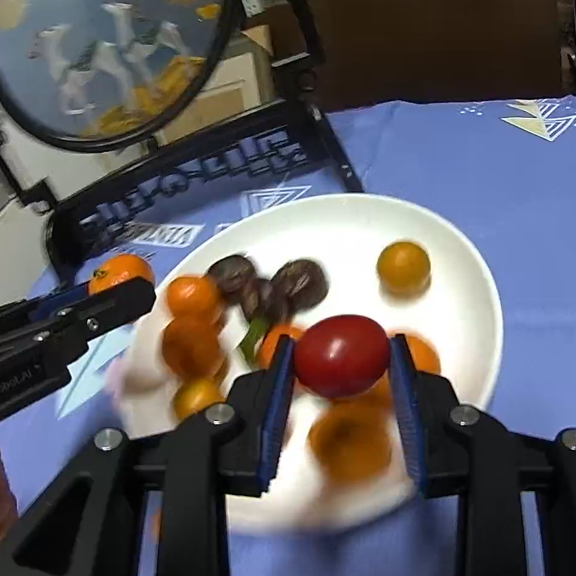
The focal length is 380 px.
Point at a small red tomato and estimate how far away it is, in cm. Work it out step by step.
Pixel: (341, 355)
Opposite edges: (294, 356), (388, 356)
Span in pixels = 388 - 294 = 94 px
True span ~ 2.9 cm
Depth = focal length * true span / span in pixels = 380 * 2.9 / 94 = 11.7 cm
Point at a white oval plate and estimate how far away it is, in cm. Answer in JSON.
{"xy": [341, 231], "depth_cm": 30.6}
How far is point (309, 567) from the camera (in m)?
0.143
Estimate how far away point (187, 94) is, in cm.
33.3
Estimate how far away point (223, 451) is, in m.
0.067
